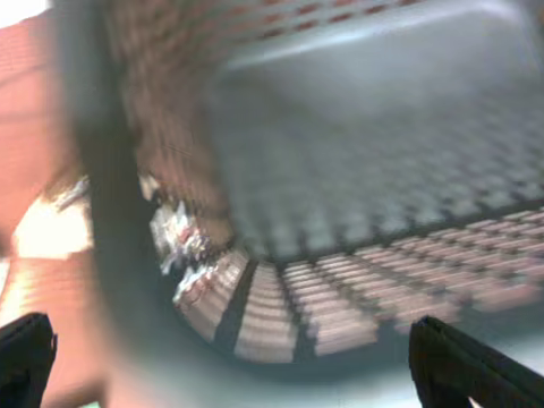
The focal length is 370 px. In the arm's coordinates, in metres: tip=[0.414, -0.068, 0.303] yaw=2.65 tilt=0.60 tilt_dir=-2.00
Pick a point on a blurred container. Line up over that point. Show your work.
Blurred container: at (398, 147)
Where the gripper would land: (240, 278)
Gap right in the image ≈ 0.160 m
Gap up in the image ≈ 0.132 m
Image right, in the arm's axes = (cos(yaw), sin(yaw)) = (cos(2.65), sin(2.65)) = (-0.882, 0.472)
Image up, in the arm's axes = (-sin(yaw), cos(yaw)) = (-0.472, -0.882)
Move = gap right · image right + gap up · image up = 0.160 · (-0.882, 0.472) + 0.132 · (-0.472, -0.882) = (-0.203, -0.041) m
Goal = tip + move = (0.414, -0.068) + (-0.203, -0.041) = (0.211, -0.109) m
Distance to move = √((-0.203)² + (-0.041)²) = 0.207 m
Lined up before the move (within 0.02 m)? 0.207 ≥ 0.02, so no
